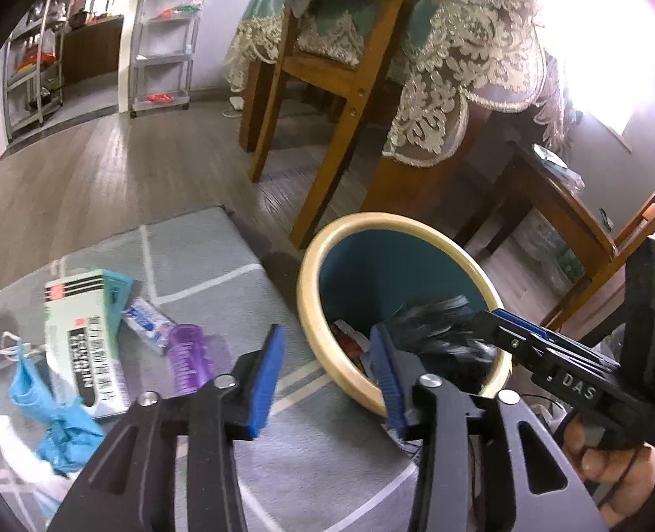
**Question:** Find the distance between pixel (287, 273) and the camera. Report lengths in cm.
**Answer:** 58.1 cm

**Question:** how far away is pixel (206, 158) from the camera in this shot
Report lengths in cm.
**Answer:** 80.9 cm

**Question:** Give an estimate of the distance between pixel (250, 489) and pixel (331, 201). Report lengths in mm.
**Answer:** 774 mm

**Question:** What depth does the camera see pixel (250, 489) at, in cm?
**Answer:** 13.3 cm

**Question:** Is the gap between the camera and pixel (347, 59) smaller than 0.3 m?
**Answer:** no

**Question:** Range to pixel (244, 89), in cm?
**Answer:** 75.2 cm

